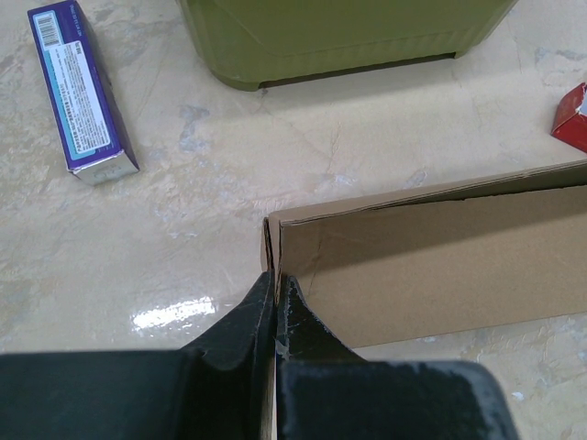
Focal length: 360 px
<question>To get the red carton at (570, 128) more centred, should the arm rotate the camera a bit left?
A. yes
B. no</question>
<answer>B</answer>
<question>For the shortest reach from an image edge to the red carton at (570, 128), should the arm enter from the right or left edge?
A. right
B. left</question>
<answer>A</answer>
